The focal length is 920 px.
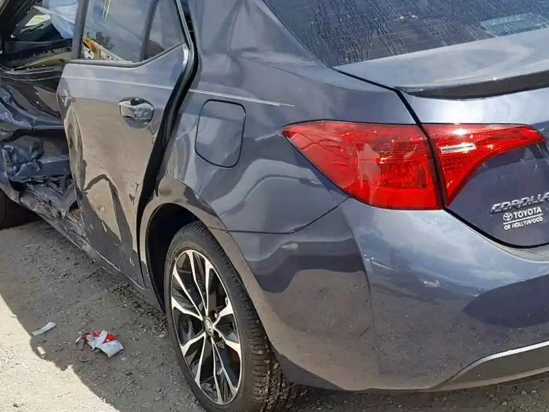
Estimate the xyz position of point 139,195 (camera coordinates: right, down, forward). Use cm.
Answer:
(-49, -4, 341)

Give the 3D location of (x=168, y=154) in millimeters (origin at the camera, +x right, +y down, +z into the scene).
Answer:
(-359, -174, 3161)

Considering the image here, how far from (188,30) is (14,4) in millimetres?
2279

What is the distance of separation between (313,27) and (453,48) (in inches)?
17.5

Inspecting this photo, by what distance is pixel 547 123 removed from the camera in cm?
245

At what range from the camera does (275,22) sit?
9.47 ft

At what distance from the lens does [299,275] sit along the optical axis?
8.62ft

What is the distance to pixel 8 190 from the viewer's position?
5053mm

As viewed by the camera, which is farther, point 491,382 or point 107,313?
point 107,313

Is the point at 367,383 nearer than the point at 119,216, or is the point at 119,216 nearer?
the point at 367,383

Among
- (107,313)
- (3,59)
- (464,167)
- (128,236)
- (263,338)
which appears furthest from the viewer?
(3,59)

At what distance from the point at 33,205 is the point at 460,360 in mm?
2974

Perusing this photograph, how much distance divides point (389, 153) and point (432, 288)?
0.38m

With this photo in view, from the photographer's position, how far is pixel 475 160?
241 cm

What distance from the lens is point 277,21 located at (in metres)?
2.89

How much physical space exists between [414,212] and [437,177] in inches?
4.4

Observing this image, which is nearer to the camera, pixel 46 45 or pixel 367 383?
pixel 367 383

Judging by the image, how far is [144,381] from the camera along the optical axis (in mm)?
3702

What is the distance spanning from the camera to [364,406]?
3.34m

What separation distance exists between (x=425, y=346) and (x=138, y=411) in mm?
1400

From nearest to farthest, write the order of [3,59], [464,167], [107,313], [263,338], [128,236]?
[464,167], [263,338], [128,236], [107,313], [3,59]

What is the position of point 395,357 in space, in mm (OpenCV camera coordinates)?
(334, 419, 2532)

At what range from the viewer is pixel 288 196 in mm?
2623
